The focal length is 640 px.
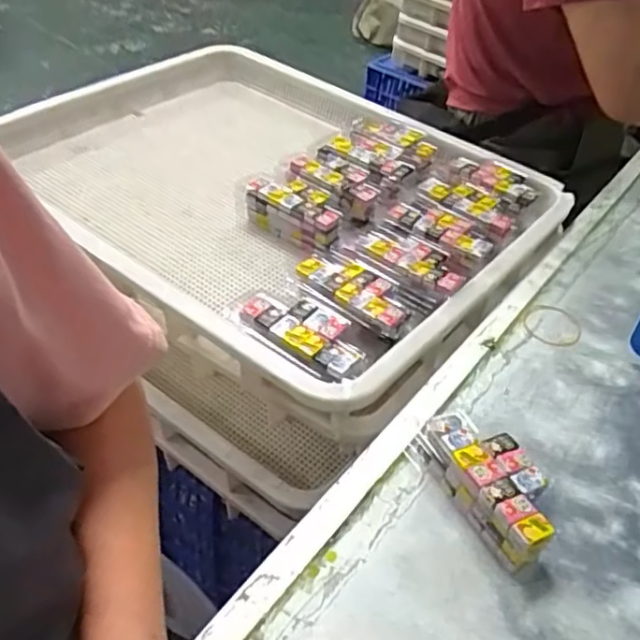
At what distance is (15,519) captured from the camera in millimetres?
248

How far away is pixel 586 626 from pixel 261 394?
337 mm

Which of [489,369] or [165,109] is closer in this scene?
[489,369]

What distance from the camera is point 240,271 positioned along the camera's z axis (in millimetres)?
703

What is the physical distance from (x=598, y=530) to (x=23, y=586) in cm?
40.1

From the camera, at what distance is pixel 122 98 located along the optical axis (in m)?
1.001

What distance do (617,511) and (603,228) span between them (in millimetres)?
421

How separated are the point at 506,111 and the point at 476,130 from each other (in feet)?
0.205

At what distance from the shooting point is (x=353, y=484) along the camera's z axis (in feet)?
1.630

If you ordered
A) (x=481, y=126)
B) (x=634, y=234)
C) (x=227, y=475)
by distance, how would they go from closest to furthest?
(x=227, y=475) < (x=634, y=234) < (x=481, y=126)

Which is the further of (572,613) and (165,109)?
(165,109)

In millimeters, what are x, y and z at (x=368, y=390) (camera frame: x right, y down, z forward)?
(42, 61, 555)

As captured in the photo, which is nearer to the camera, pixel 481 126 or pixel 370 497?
pixel 370 497

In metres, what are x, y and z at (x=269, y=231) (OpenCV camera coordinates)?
(-0.061, -0.106, 0.778)

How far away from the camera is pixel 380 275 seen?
0.666m

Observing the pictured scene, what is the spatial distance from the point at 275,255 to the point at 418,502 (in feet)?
1.127

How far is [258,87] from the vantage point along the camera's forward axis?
1088 millimetres

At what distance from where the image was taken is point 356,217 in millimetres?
773

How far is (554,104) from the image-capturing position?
0.927m

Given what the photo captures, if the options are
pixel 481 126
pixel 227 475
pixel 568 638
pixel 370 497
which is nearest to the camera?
pixel 568 638

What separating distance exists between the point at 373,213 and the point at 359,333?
0.218 meters

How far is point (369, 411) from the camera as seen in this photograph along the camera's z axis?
0.602 metres

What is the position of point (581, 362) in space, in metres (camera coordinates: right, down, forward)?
(0.253, 0.041, 0.618)
